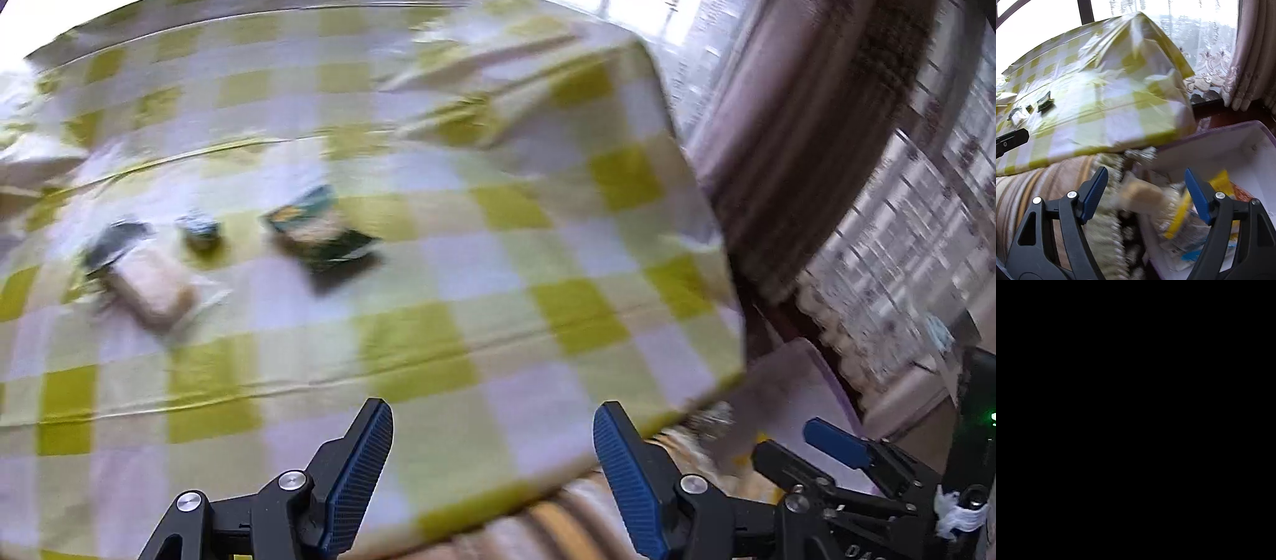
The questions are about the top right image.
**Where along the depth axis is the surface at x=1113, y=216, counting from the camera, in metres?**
0.13

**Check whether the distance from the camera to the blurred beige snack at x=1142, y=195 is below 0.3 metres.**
yes

